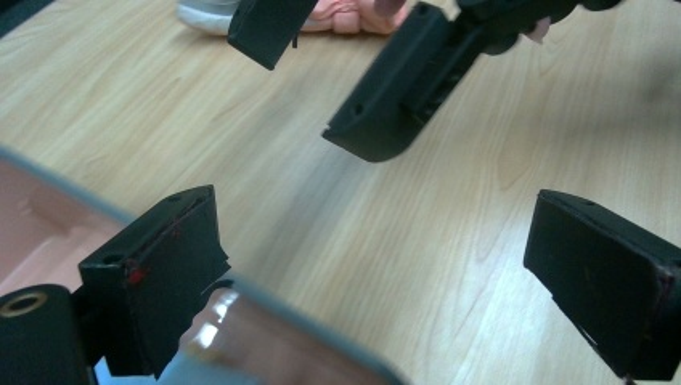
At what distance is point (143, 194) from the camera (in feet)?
0.824

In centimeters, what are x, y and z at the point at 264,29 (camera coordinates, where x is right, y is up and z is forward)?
(-3.3, 7.0, 14.9)

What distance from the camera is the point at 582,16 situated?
1.107ft

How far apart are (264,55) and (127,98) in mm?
207

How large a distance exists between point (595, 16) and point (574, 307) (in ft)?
1.247

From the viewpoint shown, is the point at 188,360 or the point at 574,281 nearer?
the point at 574,281

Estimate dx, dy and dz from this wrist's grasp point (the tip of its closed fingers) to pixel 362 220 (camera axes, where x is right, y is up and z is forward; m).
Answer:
(0.005, -0.012, 0.126)

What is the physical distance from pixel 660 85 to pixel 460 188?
0.691 ft

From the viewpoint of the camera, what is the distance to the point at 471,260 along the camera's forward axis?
22.6 cm

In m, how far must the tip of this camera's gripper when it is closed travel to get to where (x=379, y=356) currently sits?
0.123

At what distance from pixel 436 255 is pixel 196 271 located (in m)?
0.176

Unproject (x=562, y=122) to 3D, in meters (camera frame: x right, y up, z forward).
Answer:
(0.178, 0.056, 0.277)

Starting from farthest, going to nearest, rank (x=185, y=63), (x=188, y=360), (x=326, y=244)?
(x=185, y=63)
(x=326, y=244)
(x=188, y=360)

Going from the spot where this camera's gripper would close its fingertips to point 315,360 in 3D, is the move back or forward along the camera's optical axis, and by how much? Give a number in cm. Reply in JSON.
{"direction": "forward", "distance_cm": 8.4}

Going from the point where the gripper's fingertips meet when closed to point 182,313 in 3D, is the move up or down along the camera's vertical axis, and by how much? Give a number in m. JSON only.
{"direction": "down", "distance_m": 0.019}

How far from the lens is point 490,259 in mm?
226

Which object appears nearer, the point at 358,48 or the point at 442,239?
the point at 442,239

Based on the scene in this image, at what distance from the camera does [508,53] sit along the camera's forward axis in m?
0.314

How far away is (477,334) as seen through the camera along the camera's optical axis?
0.671ft

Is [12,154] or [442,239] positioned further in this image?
[12,154]

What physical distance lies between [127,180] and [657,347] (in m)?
0.292

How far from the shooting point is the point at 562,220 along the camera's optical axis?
81mm

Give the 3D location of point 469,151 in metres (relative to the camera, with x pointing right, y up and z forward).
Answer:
(0.098, 0.031, 0.265)

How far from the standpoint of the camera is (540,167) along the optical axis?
25.8 cm

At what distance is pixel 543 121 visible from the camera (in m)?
0.279

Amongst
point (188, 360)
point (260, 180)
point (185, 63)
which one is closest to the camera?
point (188, 360)

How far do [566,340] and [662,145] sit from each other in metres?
0.181
